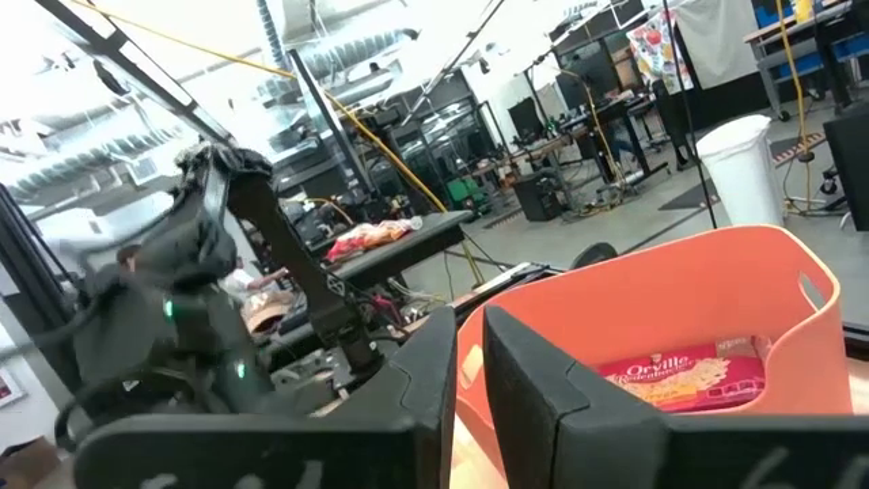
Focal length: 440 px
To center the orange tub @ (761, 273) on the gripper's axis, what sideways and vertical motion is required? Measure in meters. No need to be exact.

The in-plane displacement from the gripper axis to the orange tub @ (761, 273) amounts to 0.25 m to the right and 0.09 m down.

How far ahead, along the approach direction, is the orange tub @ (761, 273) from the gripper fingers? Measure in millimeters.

About 227 mm.

